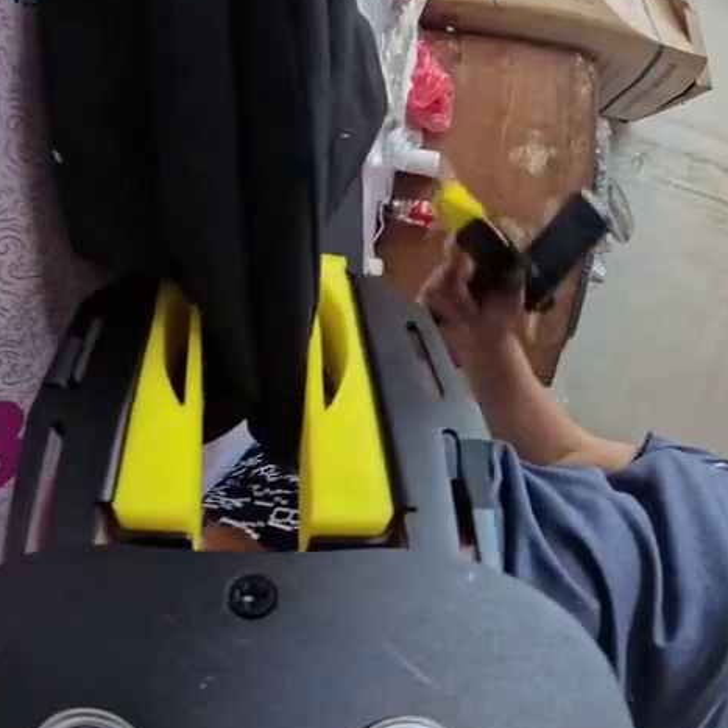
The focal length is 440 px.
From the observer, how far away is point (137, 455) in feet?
0.224

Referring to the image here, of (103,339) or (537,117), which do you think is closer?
(103,339)

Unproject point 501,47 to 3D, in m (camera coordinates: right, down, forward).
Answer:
(0.471, -0.887, 1.074)

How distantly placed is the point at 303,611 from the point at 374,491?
0.084 ft

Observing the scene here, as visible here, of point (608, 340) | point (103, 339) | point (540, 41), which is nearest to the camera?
point (103, 339)

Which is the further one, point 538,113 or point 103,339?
point 538,113

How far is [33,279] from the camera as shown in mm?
110

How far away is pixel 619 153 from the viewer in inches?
65.58

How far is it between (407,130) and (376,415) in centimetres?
118.4

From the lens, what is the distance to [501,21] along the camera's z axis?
1013 mm

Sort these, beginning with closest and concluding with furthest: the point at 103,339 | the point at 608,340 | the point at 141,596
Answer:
1. the point at 141,596
2. the point at 103,339
3. the point at 608,340

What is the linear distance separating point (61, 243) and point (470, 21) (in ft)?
4.559

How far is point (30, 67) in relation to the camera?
80mm

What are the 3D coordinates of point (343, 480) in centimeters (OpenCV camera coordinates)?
(-0.3, 2.0, 7.5)

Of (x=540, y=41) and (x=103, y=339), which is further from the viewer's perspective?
(x=540, y=41)

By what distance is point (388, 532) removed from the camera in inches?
2.91

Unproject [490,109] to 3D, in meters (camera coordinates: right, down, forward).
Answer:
(0.405, -0.696, 1.124)

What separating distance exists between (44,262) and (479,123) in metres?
1.288

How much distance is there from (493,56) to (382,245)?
66.6 cm

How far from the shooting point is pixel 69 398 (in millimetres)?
70

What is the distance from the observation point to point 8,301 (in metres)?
0.102

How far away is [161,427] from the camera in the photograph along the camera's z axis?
0.073 metres

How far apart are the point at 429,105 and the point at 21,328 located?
120.9 cm
